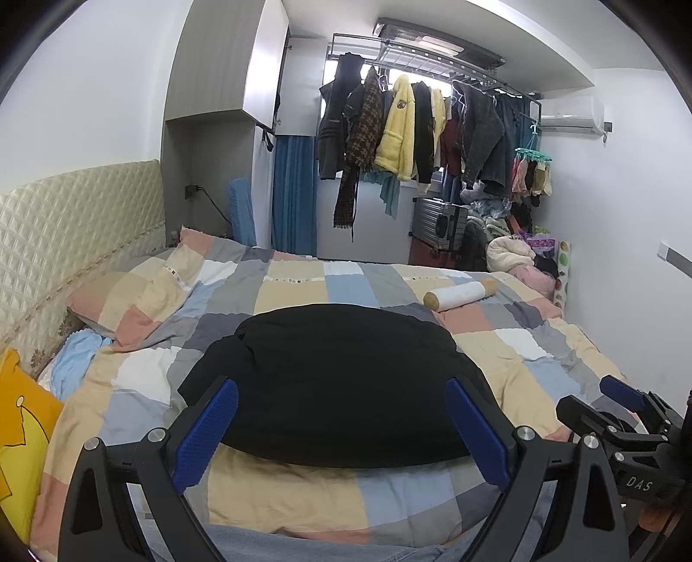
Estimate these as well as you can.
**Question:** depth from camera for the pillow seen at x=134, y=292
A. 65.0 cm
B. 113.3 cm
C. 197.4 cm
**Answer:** A. 65.0 cm

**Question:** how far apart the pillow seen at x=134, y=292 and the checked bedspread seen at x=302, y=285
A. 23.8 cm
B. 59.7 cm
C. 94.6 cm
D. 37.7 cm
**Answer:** B. 59.7 cm

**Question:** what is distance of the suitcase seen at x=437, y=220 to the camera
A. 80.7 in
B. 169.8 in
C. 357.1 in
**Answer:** A. 80.7 in

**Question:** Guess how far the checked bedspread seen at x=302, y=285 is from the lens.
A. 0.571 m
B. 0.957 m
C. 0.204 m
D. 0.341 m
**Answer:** B. 0.957 m

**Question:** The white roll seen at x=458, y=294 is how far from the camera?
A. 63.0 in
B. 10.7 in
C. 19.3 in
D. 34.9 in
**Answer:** D. 34.9 in

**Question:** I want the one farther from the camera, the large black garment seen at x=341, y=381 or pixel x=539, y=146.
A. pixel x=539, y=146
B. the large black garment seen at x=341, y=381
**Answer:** A. pixel x=539, y=146

